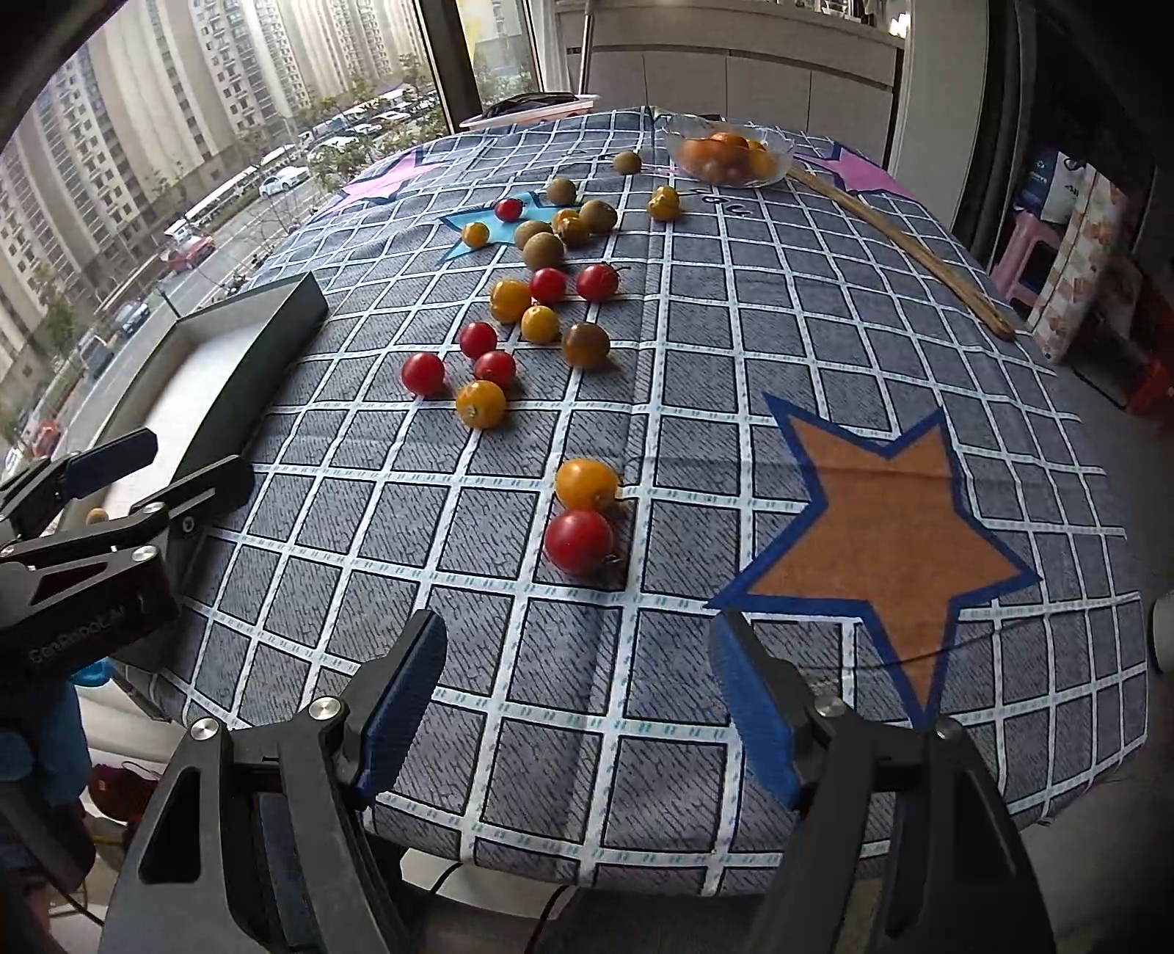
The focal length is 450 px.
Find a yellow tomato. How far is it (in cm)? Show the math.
Location: (585, 483)
Opposite edges: (555, 482), (618, 488)
Size in the image = √((618 - 555)² + (488 - 482)²) = 63 px
True size ≈ 2.3 cm
Distance = focal length · true size / size in the image = 450 · 2.3 / 63 = 16.4 cm
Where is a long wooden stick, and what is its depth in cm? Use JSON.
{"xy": [906, 244], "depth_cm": 25.0}
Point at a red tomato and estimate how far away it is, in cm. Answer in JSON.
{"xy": [578, 540], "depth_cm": 14.4}
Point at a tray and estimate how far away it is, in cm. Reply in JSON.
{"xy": [250, 353], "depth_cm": 21.6}
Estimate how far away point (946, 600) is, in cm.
12.9
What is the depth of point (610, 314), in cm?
22.9
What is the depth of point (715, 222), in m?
0.28
